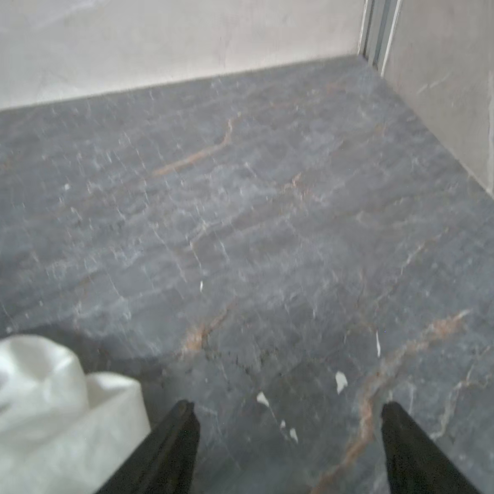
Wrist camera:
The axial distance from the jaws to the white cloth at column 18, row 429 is 1.3 cm.
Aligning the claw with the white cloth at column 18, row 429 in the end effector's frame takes 11.1 cm to the left and 2.7 cm down.
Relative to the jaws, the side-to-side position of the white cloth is 11.1 cm to the left.
